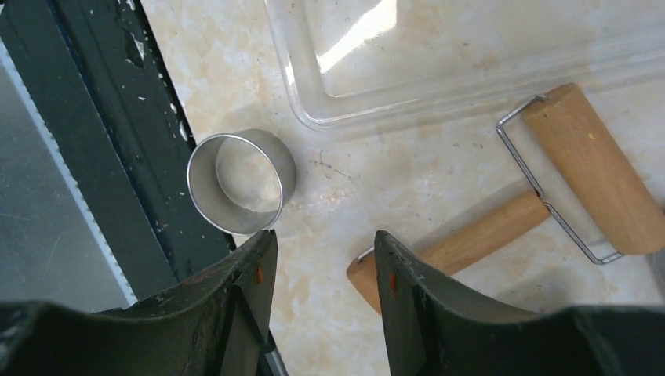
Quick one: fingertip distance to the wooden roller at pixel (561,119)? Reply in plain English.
The wooden roller at pixel (561,119) lies roughly 5.6 inches from the fingertips.

